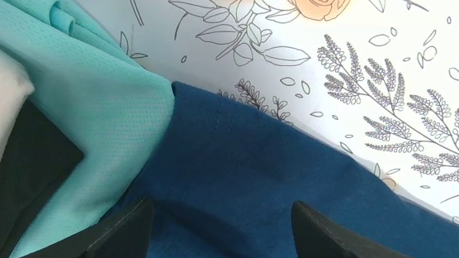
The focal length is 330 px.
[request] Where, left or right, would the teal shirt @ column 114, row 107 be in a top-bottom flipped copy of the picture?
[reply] left
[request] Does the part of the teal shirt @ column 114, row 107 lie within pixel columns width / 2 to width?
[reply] no
